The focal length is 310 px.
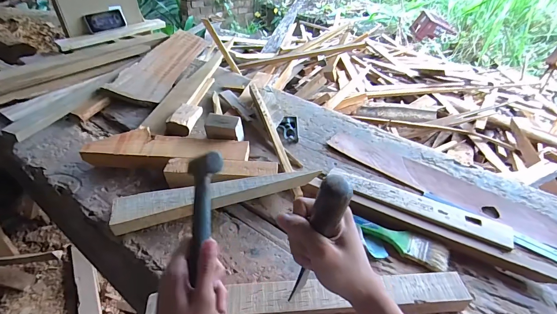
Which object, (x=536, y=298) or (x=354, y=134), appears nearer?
(x=536, y=298)

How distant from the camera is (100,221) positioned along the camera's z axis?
1.881 feet

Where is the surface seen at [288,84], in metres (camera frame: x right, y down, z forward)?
(0.057, -0.419, 1.791)

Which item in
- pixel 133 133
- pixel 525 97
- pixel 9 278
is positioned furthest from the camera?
pixel 525 97

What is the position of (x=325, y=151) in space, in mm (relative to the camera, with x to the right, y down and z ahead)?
(117, -14, 770)

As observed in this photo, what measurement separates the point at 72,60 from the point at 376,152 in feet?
3.463

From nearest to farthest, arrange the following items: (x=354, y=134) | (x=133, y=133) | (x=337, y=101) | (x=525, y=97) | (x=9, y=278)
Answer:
(x=133, y=133) < (x=354, y=134) < (x=9, y=278) < (x=337, y=101) < (x=525, y=97)

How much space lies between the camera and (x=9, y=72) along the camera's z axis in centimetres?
97.3

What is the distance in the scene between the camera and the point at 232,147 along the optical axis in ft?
2.295

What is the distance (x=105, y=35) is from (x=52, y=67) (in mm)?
281

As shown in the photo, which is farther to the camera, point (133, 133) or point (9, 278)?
point (9, 278)

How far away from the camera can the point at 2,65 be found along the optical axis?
103.6 centimetres

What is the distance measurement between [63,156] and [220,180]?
39.7 cm

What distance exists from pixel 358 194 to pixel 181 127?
446mm

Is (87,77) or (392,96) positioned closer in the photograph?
(87,77)

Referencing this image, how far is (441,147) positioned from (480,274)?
1102 millimetres

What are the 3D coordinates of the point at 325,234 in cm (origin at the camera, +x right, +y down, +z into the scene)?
(4.6, 7.5, 30.3)

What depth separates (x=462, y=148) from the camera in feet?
4.809

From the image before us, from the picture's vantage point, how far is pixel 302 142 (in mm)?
794

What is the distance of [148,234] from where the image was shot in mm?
557

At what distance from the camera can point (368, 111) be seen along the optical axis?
5.258ft

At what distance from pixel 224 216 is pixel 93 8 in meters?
1.090

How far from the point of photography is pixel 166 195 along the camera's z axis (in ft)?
1.896
